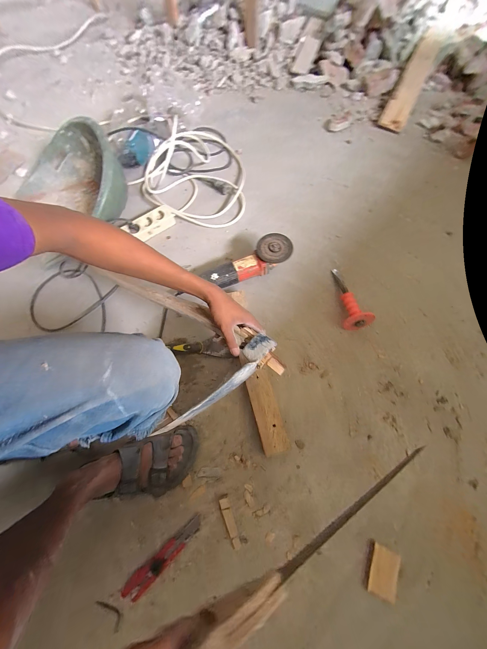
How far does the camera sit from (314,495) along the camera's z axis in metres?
0.45

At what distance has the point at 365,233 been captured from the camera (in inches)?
27.50

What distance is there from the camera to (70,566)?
42.0 centimetres

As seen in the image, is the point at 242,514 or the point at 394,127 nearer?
the point at 242,514

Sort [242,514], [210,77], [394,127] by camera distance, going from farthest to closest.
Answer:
[210,77] > [394,127] > [242,514]

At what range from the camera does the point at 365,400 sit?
0.52 metres

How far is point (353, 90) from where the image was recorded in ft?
3.21

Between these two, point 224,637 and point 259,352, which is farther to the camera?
point 259,352

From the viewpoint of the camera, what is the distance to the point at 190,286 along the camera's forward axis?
387mm

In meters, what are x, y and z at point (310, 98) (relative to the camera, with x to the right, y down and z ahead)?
(0.316, -1.072, 0.991)

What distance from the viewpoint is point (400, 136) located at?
0.86 meters

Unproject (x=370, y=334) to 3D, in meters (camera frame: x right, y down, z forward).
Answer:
(0.350, 0.026, 0.578)

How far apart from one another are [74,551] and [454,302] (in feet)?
3.64

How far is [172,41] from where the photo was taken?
3.616 feet

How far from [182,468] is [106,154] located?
85.7 centimetres

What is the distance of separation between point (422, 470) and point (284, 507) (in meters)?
0.32

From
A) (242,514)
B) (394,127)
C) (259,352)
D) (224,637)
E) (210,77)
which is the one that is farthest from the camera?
(210,77)

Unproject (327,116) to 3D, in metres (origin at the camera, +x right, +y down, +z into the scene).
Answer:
(0.372, -0.920, 0.926)

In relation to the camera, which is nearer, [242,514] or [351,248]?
[242,514]

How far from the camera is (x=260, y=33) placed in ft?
3.38

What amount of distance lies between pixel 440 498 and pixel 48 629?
799 mm

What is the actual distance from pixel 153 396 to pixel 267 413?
0.968ft

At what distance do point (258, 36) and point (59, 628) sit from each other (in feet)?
6.97
